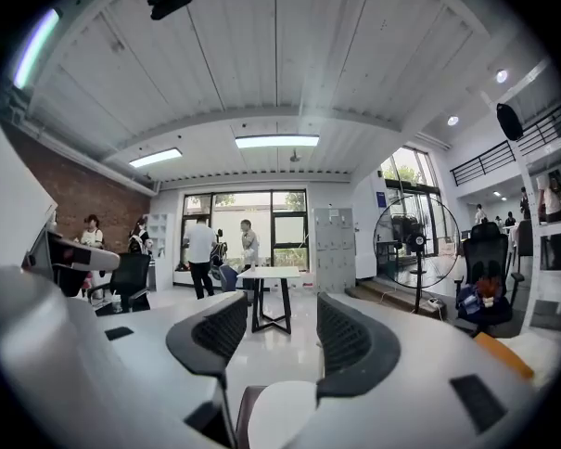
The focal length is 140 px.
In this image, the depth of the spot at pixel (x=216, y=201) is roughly 396 centimetres.
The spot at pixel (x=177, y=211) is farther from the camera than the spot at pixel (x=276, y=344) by 230 centimetres.
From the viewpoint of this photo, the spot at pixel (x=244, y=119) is 166 centimetres away.
